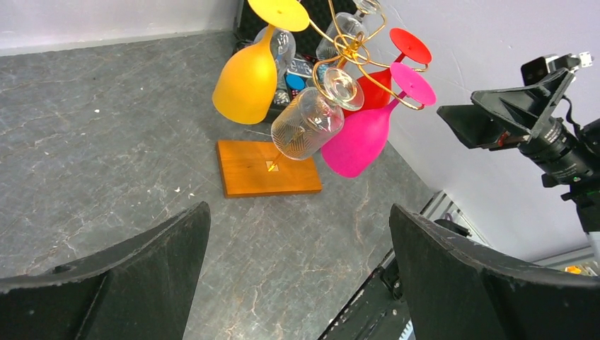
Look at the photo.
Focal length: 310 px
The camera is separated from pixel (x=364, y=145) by forty-five centimetres.
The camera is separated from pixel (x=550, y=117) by thirty-nine centimetres.
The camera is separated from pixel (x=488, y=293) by seven centimetres.
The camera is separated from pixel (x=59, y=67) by fifty-five centimetres.
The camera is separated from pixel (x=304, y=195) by sixty-six centimetres.
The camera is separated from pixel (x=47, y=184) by forty-five centimetres.
